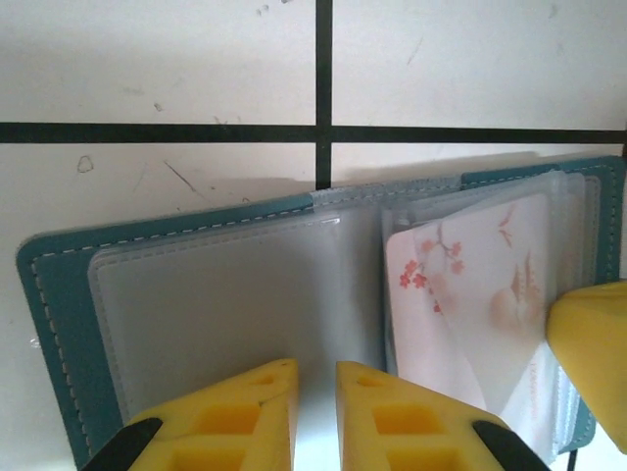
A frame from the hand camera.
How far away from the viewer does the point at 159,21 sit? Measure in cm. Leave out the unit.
7.8

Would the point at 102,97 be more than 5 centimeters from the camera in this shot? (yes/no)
Yes

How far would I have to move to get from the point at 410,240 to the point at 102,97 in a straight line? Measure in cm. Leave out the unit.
7.4

